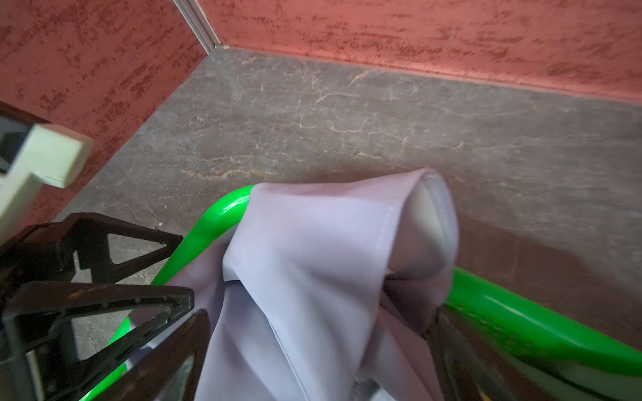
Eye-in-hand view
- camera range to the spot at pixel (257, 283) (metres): 0.147
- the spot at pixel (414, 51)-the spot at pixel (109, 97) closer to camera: spot at pixel (414, 51)
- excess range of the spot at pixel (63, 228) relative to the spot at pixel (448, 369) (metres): 0.087
